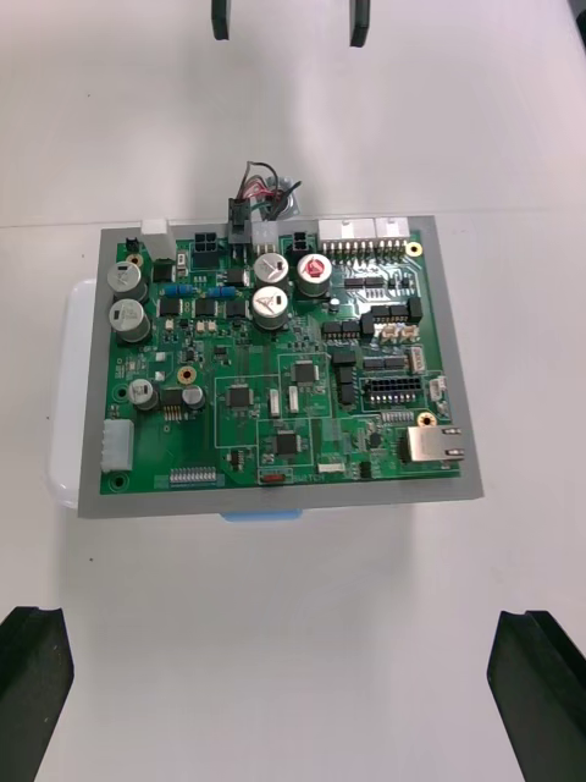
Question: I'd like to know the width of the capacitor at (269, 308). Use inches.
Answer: 0.7

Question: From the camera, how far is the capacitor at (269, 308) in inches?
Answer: 9.4

